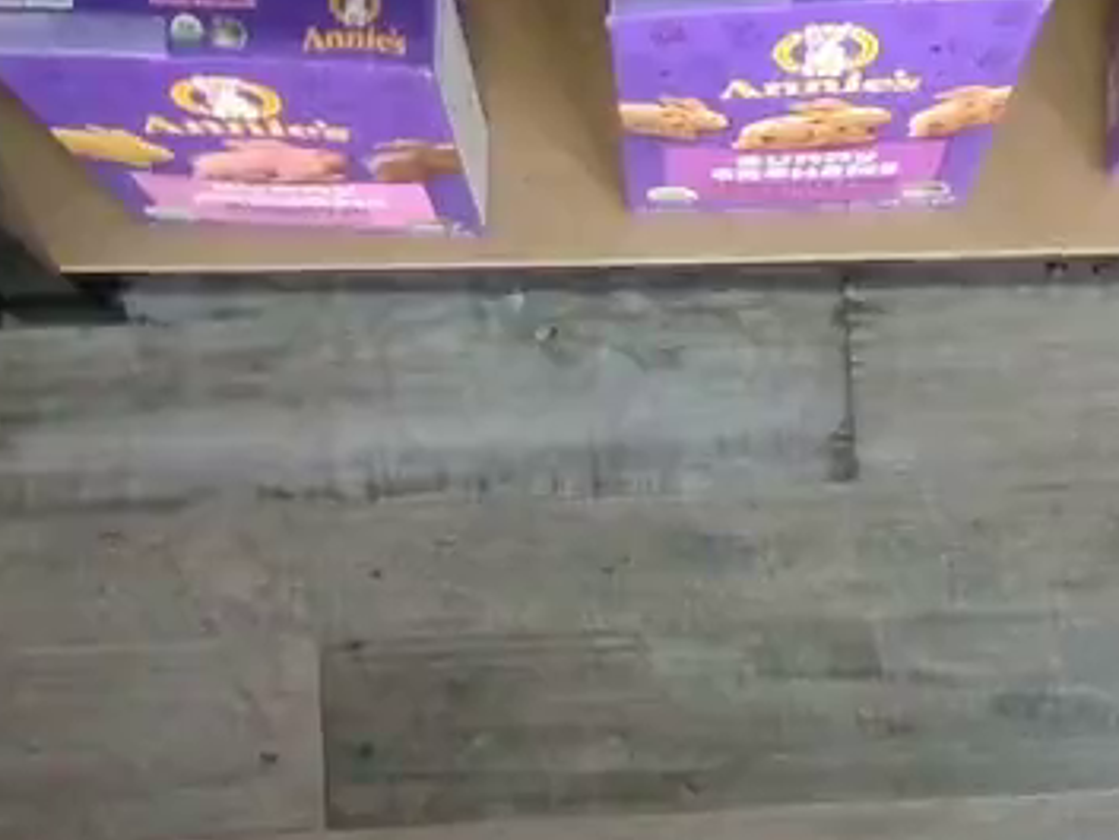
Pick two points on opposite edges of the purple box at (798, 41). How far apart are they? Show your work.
Real span ≈ 13.6 cm
Opposite edges: (613, 41), (1031, 41)
Apparent span = 1031 − 613 = 418 px
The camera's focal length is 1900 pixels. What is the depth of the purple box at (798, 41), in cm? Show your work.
Distance = focal length × real span ÷ apparent span = 1900 × 13.6 ÷ 418 = 61.8 cm
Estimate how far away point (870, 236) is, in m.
0.791
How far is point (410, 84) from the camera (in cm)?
59.9
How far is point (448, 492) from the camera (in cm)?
84.6
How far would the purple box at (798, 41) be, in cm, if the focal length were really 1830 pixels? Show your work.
Distance = focal length × real span ÷ apparent span = 1830 × 13.6 ÷ 418 = 59.5 cm
